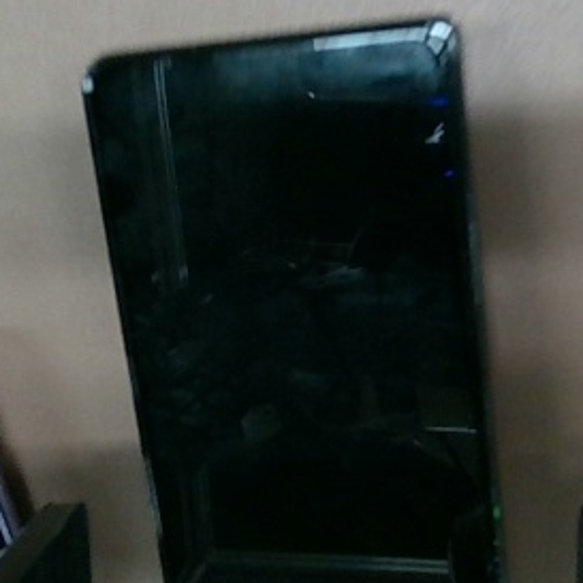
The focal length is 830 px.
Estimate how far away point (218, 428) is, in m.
0.159
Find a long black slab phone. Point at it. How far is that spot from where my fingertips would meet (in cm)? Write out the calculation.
Where the fingertips would meet: pixel (334, 525), depth ≈ 16.4 cm
Long black slab phone: pixel (306, 372), depth ≈ 15.5 cm
Forward = object depth - fingertip depth = 15.5 - 16.4 = -0.9 cm
Right of the fingertips ≈ -0.5 cm
Down from the fingertips ≈ -3.2 cm
Straight-line distance = √(forward² + right² + down²) = √((-0.9)² + (-0.5)² + (-3.2)²) = 3.4 cm
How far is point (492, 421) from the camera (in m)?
0.160
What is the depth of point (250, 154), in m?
0.147
